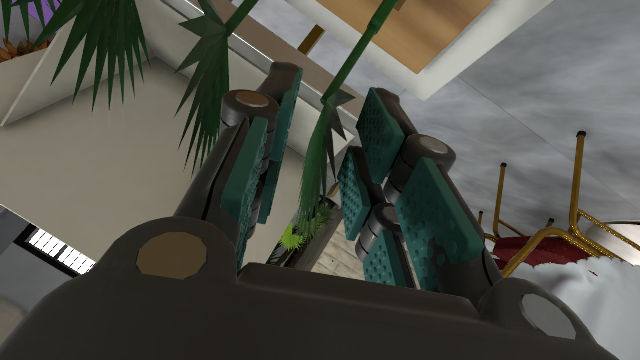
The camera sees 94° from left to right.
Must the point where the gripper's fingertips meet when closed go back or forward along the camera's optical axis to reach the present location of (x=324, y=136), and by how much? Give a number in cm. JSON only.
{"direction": "forward", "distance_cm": 2.6}

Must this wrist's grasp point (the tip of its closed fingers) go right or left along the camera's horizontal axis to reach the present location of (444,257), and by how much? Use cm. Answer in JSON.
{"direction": "right", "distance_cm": 2.6}

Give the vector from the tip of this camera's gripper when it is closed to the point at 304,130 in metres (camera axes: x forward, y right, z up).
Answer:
(0.287, -0.022, 0.054)

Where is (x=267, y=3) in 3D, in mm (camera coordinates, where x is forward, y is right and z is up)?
(1510, -265, 890)

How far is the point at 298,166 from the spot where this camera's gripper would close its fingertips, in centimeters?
38.0

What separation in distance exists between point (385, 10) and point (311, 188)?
12.1cm

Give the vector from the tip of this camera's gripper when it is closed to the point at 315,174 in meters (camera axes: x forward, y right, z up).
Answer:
(0.032, -0.003, -0.011)

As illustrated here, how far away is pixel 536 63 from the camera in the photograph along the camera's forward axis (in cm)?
100.8

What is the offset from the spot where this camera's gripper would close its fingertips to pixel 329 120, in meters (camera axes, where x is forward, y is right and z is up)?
(0.024, 0.004, 0.016)

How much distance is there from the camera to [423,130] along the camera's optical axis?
1.698 m

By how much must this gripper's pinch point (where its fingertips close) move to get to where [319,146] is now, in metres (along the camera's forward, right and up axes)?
(0.037, -0.001, 0.004)

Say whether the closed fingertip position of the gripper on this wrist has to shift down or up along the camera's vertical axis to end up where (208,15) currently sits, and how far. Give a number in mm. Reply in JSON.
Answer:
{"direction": "up", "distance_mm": 58}

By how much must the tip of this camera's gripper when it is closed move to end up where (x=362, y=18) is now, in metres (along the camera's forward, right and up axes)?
(0.133, 0.036, 0.127)

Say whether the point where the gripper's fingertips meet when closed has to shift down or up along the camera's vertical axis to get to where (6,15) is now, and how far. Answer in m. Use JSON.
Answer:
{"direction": "up", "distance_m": 0.080}

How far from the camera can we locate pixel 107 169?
365 mm

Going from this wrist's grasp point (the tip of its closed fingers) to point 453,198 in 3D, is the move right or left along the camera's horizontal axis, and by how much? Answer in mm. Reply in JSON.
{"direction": "right", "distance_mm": 31}

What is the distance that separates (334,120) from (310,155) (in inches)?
2.50

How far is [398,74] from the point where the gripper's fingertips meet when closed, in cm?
22.2

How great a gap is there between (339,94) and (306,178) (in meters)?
0.067

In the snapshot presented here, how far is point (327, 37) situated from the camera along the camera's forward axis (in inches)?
58.18
